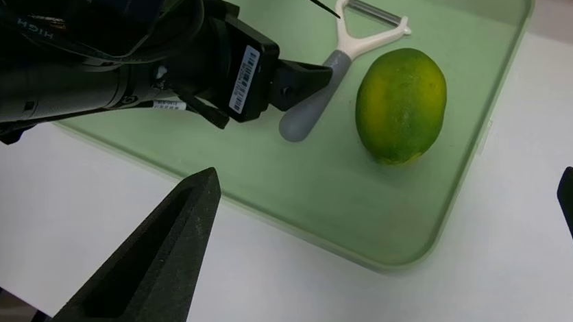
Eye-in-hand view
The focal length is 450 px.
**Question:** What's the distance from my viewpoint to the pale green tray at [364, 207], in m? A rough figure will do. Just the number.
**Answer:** 0.34

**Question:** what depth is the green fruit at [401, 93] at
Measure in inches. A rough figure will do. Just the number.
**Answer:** 11

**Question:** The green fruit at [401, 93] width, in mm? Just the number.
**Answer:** 60

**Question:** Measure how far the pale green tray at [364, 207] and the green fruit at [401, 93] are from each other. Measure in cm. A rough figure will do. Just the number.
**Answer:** 9

